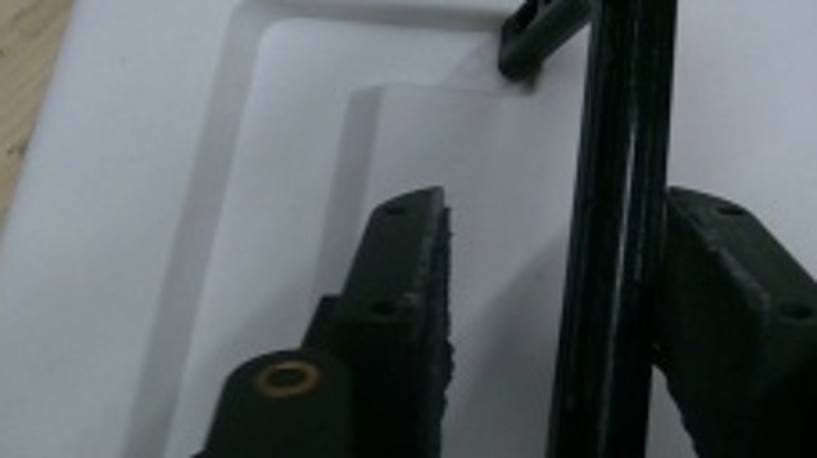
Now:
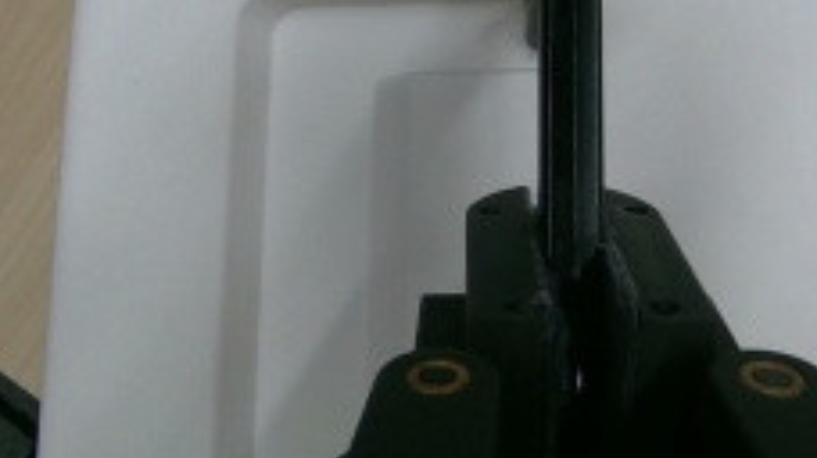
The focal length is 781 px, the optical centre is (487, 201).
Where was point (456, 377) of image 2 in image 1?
on the gripper
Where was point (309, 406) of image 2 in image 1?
out of view
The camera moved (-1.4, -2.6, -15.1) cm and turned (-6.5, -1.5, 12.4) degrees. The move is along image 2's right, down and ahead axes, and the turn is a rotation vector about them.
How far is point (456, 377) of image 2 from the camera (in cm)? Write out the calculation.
Same point in image 1: it moves with the camera, so can't triangulate
Depth by eye ≈ 7.4 cm
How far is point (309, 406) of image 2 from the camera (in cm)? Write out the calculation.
Same point in image 1: out of view, so can't triangulate
Depth by eye ≈ 13.0 cm
